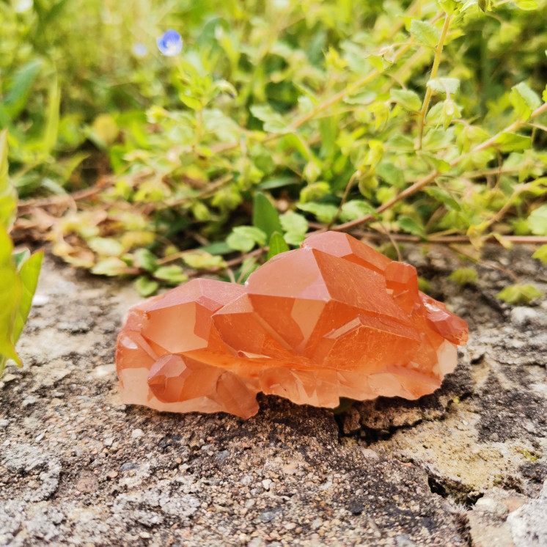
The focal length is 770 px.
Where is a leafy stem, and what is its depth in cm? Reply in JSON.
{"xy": [432, 78], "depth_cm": 20.4}
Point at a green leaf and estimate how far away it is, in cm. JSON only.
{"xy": [26, 291], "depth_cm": 19.6}
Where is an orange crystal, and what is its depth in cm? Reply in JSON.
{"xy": [289, 334], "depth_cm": 18.4}
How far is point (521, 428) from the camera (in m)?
0.196
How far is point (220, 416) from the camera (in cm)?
20.2
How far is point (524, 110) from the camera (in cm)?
20.9
